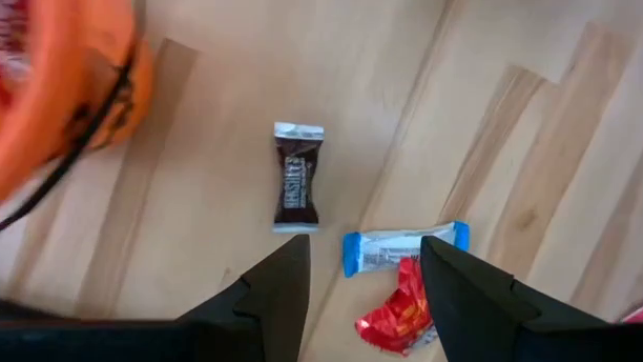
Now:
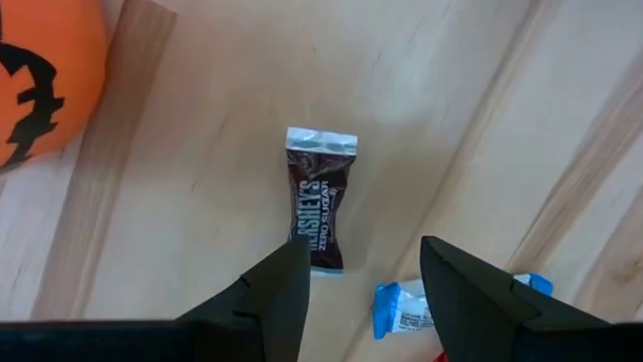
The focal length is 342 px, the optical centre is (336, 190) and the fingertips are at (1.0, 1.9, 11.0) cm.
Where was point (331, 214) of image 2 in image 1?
[308, 182]
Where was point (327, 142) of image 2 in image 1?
[302, 132]
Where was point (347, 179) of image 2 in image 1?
[317, 156]
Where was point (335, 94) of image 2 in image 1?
[307, 99]
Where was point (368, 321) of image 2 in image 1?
[340, 266]
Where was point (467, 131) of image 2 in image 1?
[399, 121]
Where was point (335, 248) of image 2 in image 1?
[312, 208]
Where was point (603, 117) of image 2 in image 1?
[492, 107]
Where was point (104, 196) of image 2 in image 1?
[142, 183]
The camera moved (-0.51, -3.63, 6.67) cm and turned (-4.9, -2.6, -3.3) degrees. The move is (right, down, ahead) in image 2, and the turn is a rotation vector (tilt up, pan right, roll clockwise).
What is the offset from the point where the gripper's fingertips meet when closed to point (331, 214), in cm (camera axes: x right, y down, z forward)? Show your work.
Same point in image 1: (308, 182)
Lens distortion: small
Corrected for the turn = (308, 182) rotated by (4.9, 2.6, 3.3) degrees = (325, 152)
Parallax in y = 152 - 214 = -62 px
Pixels from centre = 152 - 190 = -38 px
Depth = (focal length * move down - pixels from centre * move ahead) / parallax = (342 * (-3.63) - (-38) * 6.67) / (-62) = (-1241.46 - (-253.46)) / (-62) = -988 / (-62) = 15.9 cm
Right of the camera = (x - centre x) * depth / focal length = (331 - 336) * 15.9 / 342 = -0.2 cm
Down from the camera = (y - centre y) * depth / focal length = (214 - 190) * 15.9 / 342 = 1.1 cm
From the fingertips = (right, down, depth) - fingertips = (-0.2, 1.1, 15.9) - (1.0, 1.9, 11.0) = (-1.2, -0.8, 4.9) cm
Would the fingertips close on that exact spot? no
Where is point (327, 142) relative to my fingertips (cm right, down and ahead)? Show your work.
Same point in image 1: (302, 132)
Lens distortion: small
Corrected for the turn = (302, 132) rotated by (4.9, 2.6, 3.3) degrees = (321, 100)
Parallax in y = 100 - 142 = -42 px
Pixels from centre = 100 - 190 = -90 px
Depth = (focal length * move down - pixels from centre * move ahead) / parallax = (342 * (-3.63) - (-90) * 6.67) / (-42) = (-1241.46 - (-600.3)) / (-42) = -641.16 / (-42) = 15.3 cm
Right of the camera = (x - centre x) * depth / focal length = (327 - 336) * 15.3 / 342 = -0.4 cm
Down from the camera = (y - centre y) * depth / focal length = (142 - 190) * 15.3 / 342 = -2.1 cm
From the fingertips = (right, down, depth) - fingertips = (-0.4, -2.1, 15.3) - (1.0, 1.9, 11.0) = (-1.4, -4.0, 4.3) cm
Would the fingertips close on that exact spot? no
